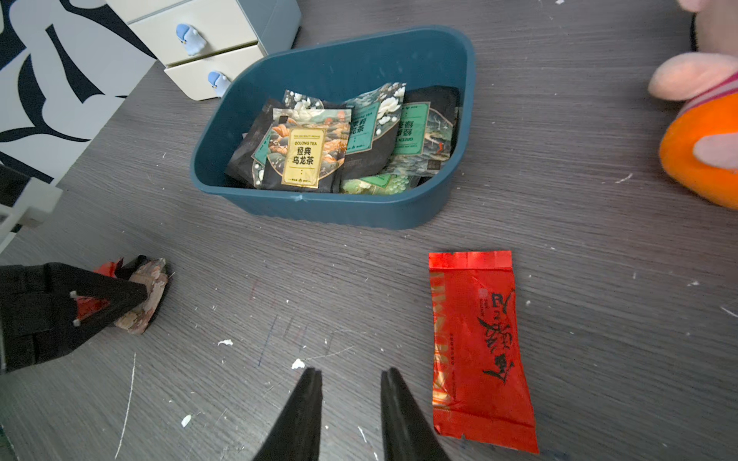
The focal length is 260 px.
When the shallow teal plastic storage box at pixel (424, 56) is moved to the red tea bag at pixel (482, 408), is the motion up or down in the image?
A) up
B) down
B)
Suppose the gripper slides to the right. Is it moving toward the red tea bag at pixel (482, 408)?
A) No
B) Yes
B)
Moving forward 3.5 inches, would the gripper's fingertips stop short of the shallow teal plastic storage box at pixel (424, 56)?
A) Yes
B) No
A)
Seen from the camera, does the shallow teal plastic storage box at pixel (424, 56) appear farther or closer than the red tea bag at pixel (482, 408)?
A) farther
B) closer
A)
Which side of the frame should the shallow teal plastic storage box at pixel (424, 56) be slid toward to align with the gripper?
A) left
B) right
A)
